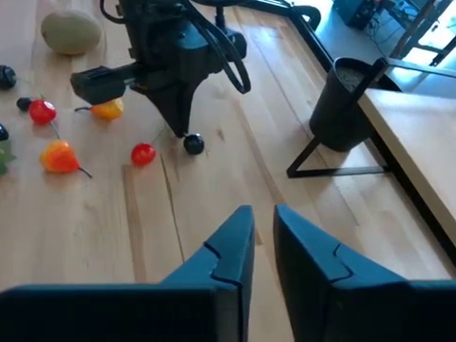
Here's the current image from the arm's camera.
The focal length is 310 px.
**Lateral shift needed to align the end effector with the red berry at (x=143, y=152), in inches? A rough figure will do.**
left by 4 inches

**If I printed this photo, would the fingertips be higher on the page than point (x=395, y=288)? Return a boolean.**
true

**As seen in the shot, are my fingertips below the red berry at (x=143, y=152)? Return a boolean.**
true

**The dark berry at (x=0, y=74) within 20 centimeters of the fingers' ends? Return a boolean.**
false

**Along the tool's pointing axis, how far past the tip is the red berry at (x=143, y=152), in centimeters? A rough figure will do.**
21 centimeters

